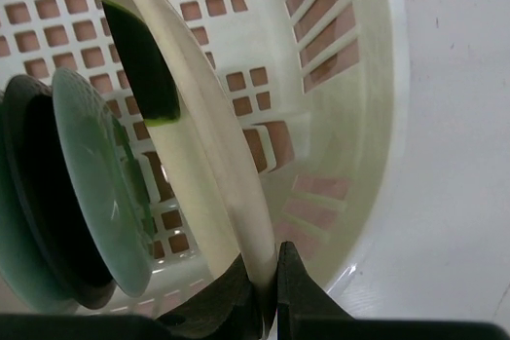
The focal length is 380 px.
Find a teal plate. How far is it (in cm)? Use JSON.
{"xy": [103, 168], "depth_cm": 19.7}
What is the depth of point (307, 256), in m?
0.246
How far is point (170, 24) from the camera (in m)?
0.111
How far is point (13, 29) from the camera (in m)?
0.298
